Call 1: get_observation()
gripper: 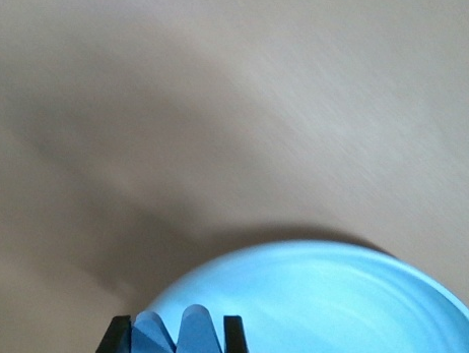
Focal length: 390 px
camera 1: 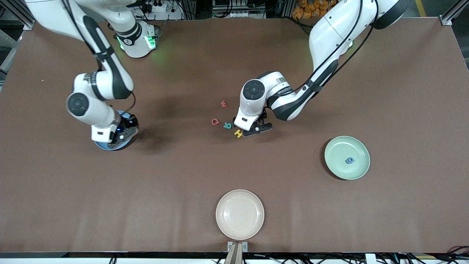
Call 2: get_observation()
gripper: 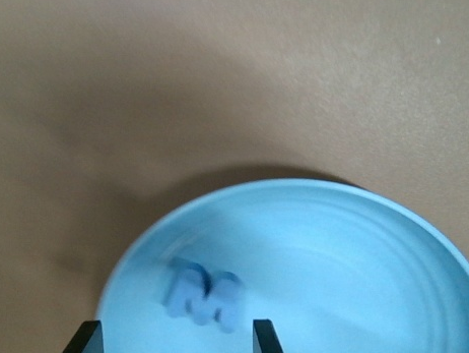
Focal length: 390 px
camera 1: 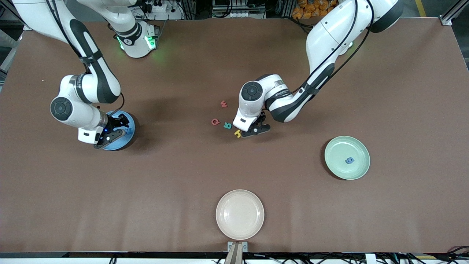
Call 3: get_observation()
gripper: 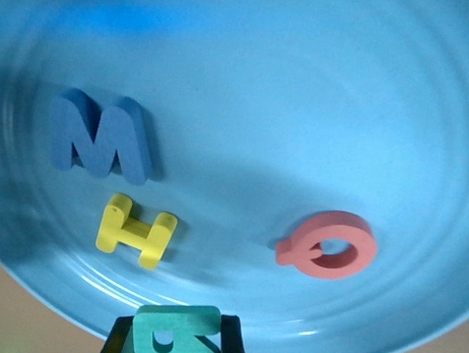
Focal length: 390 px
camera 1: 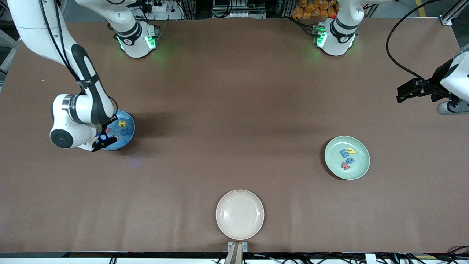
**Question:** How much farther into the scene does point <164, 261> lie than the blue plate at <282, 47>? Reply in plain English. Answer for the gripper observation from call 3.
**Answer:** Close to 60 mm.

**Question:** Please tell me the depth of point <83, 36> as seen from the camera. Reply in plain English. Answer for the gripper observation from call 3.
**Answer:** Roughly 118 mm from the viewpoint.

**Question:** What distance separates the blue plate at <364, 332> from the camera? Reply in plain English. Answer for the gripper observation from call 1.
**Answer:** The blue plate at <364, 332> sits about 210 mm away.

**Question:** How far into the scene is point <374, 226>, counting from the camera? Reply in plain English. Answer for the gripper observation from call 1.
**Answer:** Looks like 204 mm.

